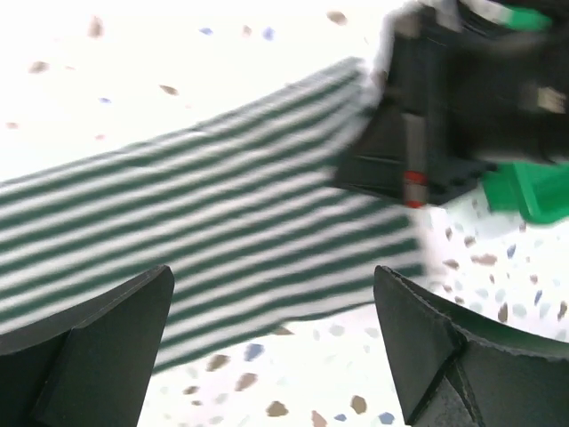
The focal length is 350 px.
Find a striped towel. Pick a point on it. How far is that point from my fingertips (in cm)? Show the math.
Where the fingertips would meet: pixel (271, 273), depth ≈ 14.8 cm
Striped towel: pixel (226, 200), depth ≈ 30.7 cm
Forward = object depth − fingertip depth = 30.7 − 14.8 = 15.9 cm
Right of the fingertips ≈ -4.8 cm
Down from the fingertips ≈ -3.8 cm
Straight-line distance = √(forward² + right² + down²) = √(15.9² + (-4.8)² + (-3.8)²) = 17.0 cm
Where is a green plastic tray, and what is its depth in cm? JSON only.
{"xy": [532, 190], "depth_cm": 29.6}
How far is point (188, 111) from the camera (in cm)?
30.4
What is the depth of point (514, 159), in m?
0.156
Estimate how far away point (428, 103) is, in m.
0.160
